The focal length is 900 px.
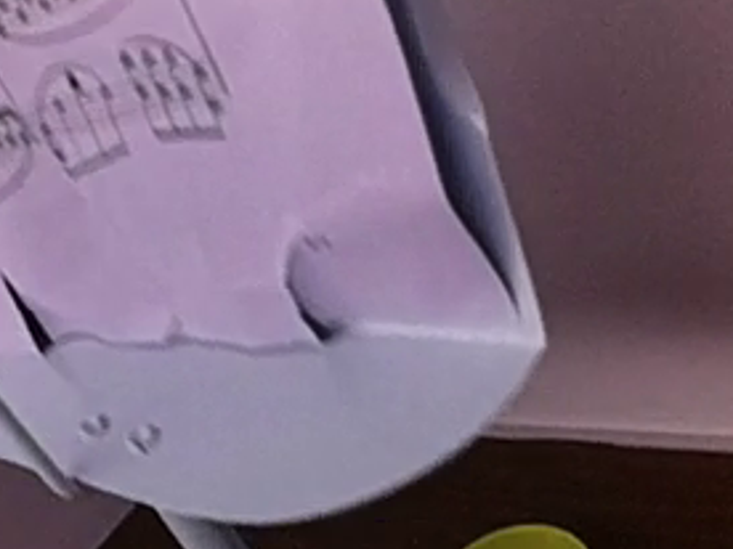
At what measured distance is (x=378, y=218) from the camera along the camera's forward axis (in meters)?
0.11

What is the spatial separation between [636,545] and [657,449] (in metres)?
0.10

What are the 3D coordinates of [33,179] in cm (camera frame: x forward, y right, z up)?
(14.2, -5.5, 1.7)

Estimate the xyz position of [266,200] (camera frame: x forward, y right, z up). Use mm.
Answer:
(119, -13, 10)

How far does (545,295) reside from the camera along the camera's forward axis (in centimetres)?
72.7

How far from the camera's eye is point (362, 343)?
0.411ft

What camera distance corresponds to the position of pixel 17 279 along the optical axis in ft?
0.53

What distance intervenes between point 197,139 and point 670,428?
0.68 m

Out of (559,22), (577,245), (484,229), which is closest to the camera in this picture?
(484,229)

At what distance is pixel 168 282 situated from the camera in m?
0.14

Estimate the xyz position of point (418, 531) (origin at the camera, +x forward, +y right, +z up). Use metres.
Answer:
(0.737, 0.043, -0.216)

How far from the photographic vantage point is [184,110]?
0.12m

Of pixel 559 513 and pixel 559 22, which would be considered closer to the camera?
pixel 559 22

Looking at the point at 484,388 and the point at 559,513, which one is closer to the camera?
the point at 484,388

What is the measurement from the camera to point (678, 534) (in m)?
0.61

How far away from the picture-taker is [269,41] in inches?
4.15

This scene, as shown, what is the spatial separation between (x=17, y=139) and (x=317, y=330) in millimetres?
59

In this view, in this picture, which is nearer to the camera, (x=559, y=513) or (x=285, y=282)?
(x=285, y=282)

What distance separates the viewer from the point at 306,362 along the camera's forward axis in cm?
12.8

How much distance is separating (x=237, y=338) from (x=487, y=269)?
0.153ft

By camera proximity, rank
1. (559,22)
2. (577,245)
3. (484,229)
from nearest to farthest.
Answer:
(484,229)
(559,22)
(577,245)

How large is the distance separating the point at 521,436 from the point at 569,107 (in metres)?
0.32

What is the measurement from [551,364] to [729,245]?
21.0cm
